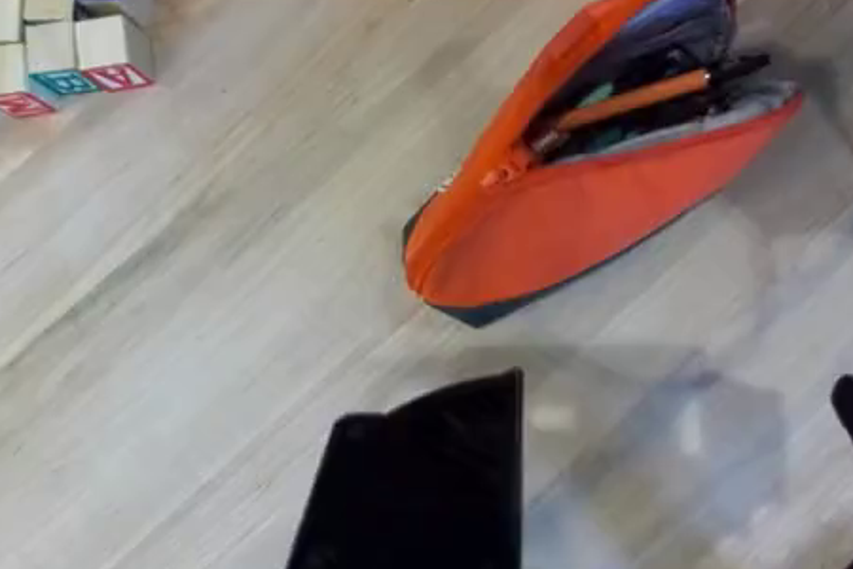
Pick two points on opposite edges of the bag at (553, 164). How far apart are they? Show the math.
Actual size ≈ 21.7 cm
Endpoints: (405, 266), (731, 44)
Size in pixels = sqrt((731 - 405)^2 + (266 - 44)^2) = 394 px
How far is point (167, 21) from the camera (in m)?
0.436
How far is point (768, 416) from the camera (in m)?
0.407
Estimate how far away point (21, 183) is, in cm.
42.9
